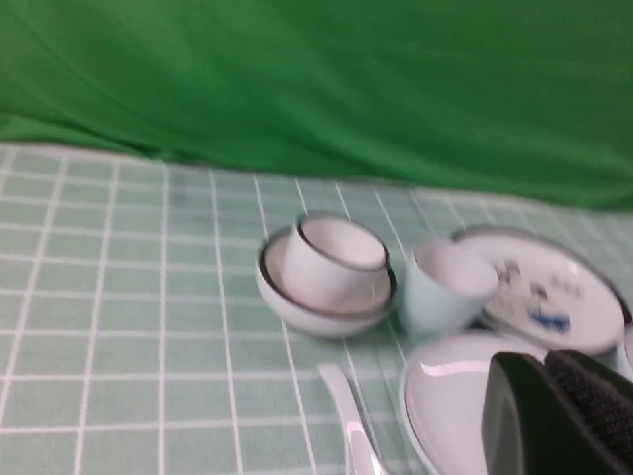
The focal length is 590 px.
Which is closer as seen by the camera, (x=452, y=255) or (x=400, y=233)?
(x=452, y=255)

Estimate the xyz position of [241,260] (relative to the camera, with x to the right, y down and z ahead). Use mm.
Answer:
(-67, 21, 531)

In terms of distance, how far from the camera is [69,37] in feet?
1.81

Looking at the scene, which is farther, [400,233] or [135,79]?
[400,233]

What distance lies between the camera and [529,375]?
0.10 m

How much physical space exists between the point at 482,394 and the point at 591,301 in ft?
0.69

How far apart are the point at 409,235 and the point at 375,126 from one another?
131 mm

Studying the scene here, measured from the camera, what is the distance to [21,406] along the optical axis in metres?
0.37

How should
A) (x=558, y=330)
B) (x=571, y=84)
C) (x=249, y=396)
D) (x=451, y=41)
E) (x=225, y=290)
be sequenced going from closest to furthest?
1. (x=249, y=396)
2. (x=225, y=290)
3. (x=558, y=330)
4. (x=451, y=41)
5. (x=571, y=84)

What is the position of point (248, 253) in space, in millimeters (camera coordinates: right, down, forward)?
(-62, 14, 542)

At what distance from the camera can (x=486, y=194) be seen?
2.496ft

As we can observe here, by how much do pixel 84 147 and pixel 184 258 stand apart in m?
0.19

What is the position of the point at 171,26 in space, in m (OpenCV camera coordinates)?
(-0.137, -0.199, 0.564)

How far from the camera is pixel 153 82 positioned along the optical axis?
591mm

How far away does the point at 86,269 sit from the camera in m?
0.47

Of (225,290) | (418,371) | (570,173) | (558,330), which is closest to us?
(418,371)

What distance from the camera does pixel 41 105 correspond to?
0.58 meters

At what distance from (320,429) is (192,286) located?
0.16 m

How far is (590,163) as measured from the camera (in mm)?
776

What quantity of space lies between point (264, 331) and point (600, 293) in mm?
356

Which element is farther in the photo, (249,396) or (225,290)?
(225,290)

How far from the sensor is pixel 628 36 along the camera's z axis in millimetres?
672

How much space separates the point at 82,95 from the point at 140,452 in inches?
14.59
